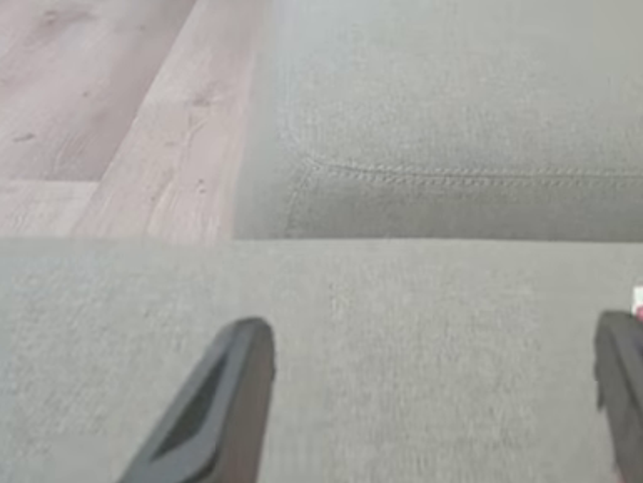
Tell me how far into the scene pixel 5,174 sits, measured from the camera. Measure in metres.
1.25 m, roughly.
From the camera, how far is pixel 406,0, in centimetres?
Depth: 77 cm.
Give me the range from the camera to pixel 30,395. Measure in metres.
It's 0.28 m away.
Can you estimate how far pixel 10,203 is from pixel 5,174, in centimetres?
~9 cm
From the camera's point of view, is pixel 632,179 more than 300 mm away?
Yes
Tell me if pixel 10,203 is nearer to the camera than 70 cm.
No
